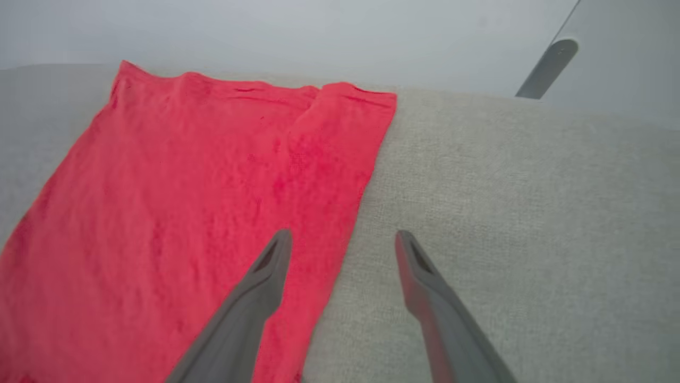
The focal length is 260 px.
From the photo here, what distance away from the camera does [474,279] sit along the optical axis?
0.671ft

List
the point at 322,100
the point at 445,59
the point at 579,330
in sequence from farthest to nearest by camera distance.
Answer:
1. the point at 445,59
2. the point at 322,100
3. the point at 579,330

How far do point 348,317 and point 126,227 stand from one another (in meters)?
0.22

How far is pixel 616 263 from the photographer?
8.00 inches

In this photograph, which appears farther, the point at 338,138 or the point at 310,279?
the point at 338,138

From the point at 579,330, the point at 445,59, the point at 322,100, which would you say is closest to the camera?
the point at 579,330

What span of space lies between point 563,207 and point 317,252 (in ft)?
0.71

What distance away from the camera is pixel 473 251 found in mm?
212

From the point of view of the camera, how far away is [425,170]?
24.2 cm

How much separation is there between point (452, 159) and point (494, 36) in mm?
249

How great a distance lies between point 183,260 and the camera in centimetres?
22.7

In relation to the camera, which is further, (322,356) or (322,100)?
(322,100)

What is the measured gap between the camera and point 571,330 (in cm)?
18.8

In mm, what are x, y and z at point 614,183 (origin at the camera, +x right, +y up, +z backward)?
(249, 6, -228)

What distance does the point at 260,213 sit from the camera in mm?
236

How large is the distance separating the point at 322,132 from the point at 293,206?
7.9 cm

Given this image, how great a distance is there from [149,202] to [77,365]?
145mm

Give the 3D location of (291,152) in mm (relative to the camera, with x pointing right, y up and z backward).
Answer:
(-46, 37, -256)

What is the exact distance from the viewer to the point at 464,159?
24.5cm

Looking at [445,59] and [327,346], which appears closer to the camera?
[327,346]

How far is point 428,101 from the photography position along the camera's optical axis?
278 mm

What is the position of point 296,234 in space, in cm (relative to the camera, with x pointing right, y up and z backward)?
(-3.6, -3.8, -22.5)

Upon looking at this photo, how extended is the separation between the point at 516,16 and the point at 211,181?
42.4 cm
